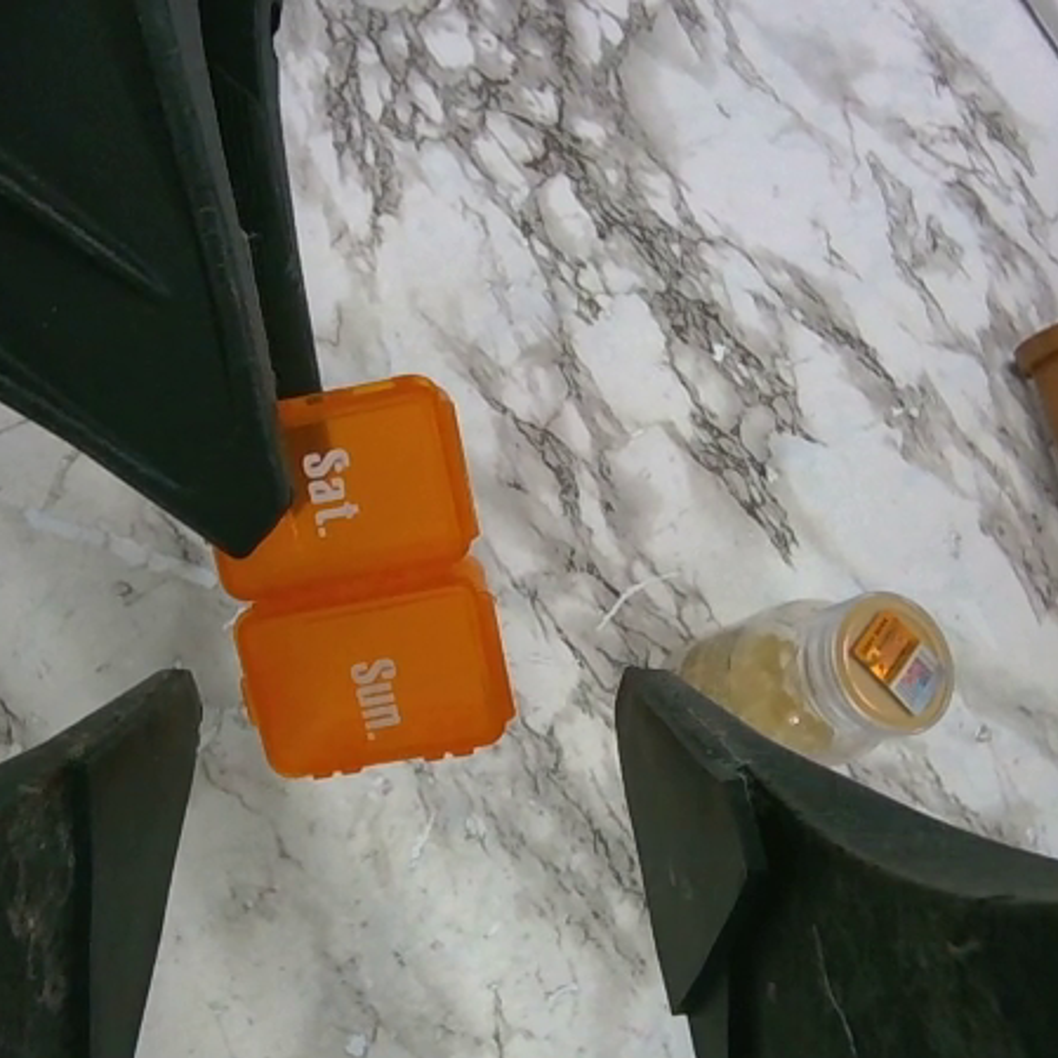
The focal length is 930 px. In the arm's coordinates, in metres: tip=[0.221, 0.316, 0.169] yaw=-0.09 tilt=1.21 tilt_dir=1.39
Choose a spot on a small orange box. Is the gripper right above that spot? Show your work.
Small orange box: at (394, 677)
Going straight down, the gripper lands at: (407, 683)
Error right in the image ≈ -0.004 m
Error up in the image ≈ -0.001 m
Image right, in the arm's axes = (cos(yaw), sin(yaw)) = (cos(-0.09), sin(-0.09)) = (0.996, -0.090)
Image up, in the arm's axes = (-sin(yaw), cos(yaw)) = (0.090, 0.996)
Move = error right × image right + error up × image up = -0.004 × (0.996, -0.090) + (-0.001) × (0.090, 0.996) = (-0.004, -0.001) m
Goal = tip + move = (0.221, 0.316) + (-0.004, -0.001) = (0.217, 0.315) m
Distance to move = √((-0.004)² + (-0.001)²) = 0.004 m
Lined up (within 0.02 m)? 0.004 < 0.02, so yes
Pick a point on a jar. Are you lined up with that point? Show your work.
Jar: at (825, 677)
Going straight down, the gripper lands at: (407, 683)
Error right in the image ≈ 0.129 m
Error up in the image ≈ 0.021 m
Image right, in the arm's axes = (cos(yaw), sin(yaw)) = (cos(-0.09), sin(-0.09)) = (0.996, -0.090)
Image up, in the arm's axes = (-sin(yaw), cos(yaw)) = (0.090, 0.996)
Move = error right × image right + error up × image up = 0.129 × (0.996, -0.090) + 0.021 × (0.090, 0.996) = (0.130, 0.009) m
Goal = tip + move = (0.221, 0.316) + (0.130, 0.009) = (0.351, 0.325) m
Distance to move = √(0.130² + 0.009²) = 0.130 m
Lined up (within 0.02 m)? 0.130 ≥ 0.02, so no
